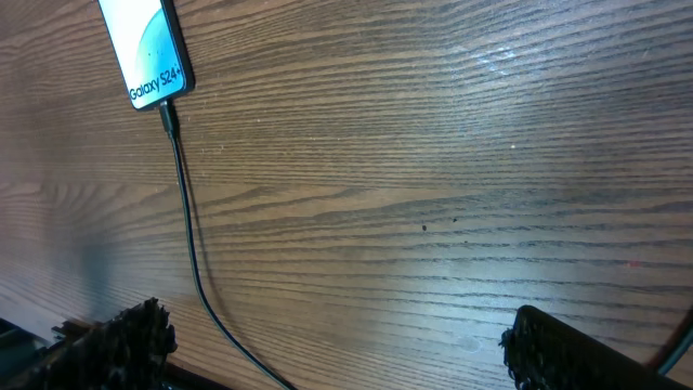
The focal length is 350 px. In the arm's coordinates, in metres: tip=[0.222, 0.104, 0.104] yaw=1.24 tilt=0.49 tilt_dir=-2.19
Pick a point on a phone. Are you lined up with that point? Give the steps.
Phone: pixel (143, 27)
Where the gripper would land: (441, 203)
Gap right in the picture: about -0.225 m
Gap up in the picture: about 0.103 m
Picture right, in the arm's axes = (cos(yaw), sin(yaw)) = (cos(1.24), sin(1.24)) = (0.325, 0.946)
Picture up, in the arm's axes = (-sin(yaw), cos(yaw)) = (-0.946, 0.325)
Move = gap right * picture right + gap up * picture up = -0.225 * (0.325, 0.946) + 0.103 * (-0.946, 0.325) = (-0.171, -0.179) m
New position = tip + move = (0.222, 0.104) + (-0.171, -0.179) = (0.051, -0.075) m
Length of the move = sqrt((-0.171)^2 + (-0.179)^2) = 0.248 m
Lined up (within 0.02 m)? 0.248 >= 0.02, so no
